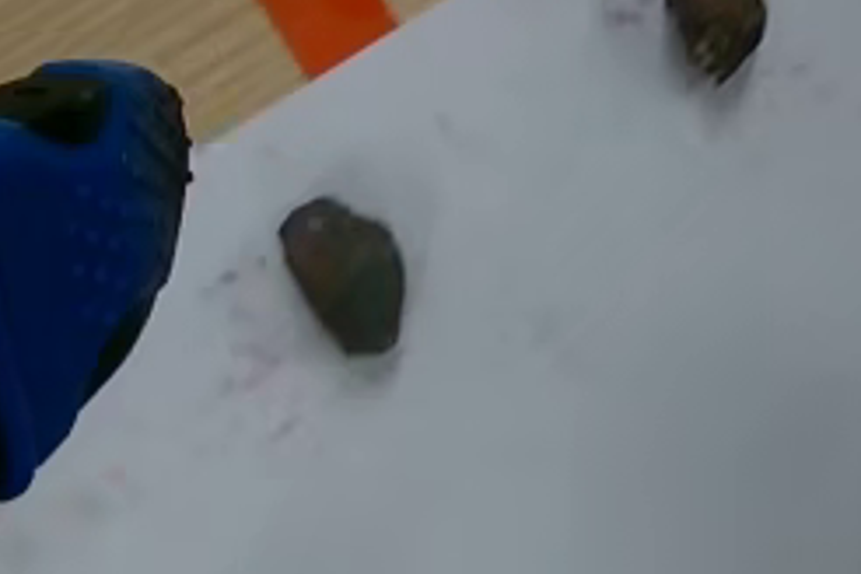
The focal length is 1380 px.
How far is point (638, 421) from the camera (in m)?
0.257
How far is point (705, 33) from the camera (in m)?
0.249
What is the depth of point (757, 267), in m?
0.262
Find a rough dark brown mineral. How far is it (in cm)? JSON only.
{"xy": [344, 260], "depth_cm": 23.7}
